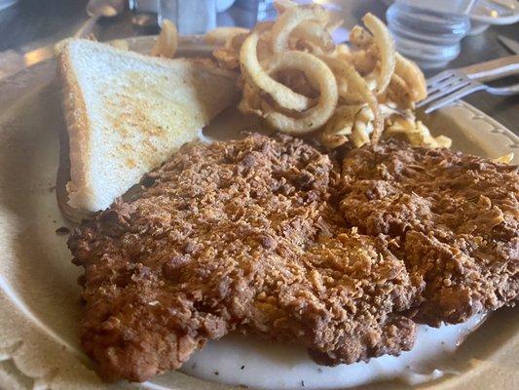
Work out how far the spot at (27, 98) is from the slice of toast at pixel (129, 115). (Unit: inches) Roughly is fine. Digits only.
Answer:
2
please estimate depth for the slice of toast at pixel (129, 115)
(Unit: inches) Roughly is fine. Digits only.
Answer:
16
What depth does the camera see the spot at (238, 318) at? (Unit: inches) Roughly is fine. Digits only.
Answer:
12
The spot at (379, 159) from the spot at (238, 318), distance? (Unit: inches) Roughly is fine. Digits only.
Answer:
5
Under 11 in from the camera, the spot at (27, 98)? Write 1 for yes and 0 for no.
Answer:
0
